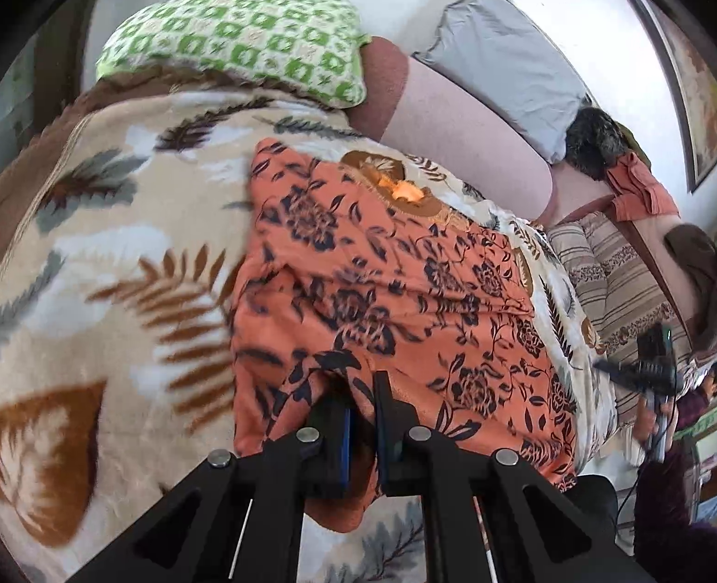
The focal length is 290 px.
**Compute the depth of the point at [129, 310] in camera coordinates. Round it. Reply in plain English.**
The point at [129, 310] sits 16 centimetres from the camera.

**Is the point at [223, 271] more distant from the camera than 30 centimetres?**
no

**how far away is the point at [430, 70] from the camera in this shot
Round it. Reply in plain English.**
The z-distance from the camera to the point at [430, 70] is 51 centimetres.

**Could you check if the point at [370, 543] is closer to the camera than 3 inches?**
no

